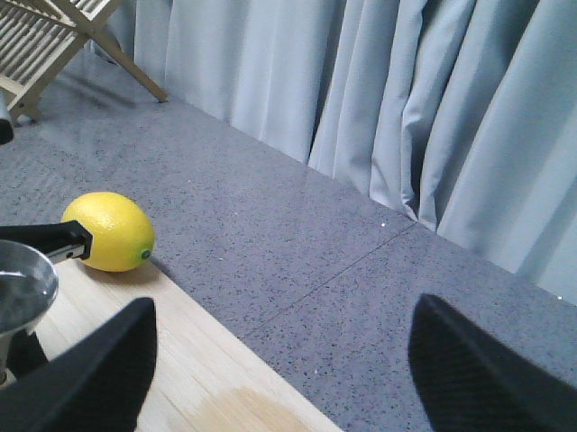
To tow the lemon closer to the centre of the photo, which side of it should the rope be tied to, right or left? right
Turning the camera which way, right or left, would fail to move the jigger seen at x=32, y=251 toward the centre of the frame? right
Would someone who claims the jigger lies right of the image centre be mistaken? yes
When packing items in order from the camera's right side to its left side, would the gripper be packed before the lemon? yes
